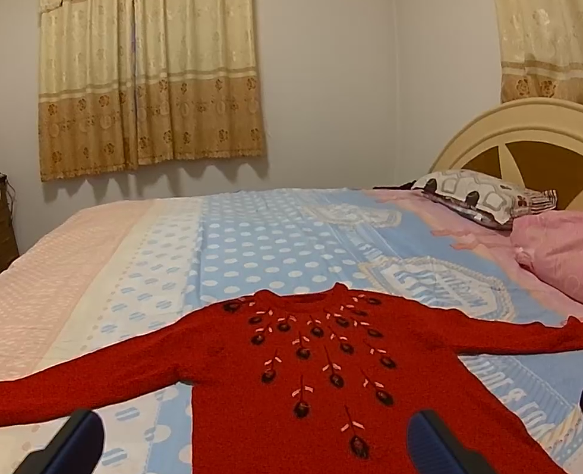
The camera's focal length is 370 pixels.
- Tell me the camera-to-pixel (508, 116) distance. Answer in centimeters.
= 138
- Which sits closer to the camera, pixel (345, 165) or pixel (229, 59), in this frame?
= pixel (229, 59)
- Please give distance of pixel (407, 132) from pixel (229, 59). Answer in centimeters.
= 125
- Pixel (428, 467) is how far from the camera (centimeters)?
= 9
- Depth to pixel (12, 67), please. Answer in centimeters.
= 179
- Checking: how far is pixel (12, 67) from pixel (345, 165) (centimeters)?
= 248
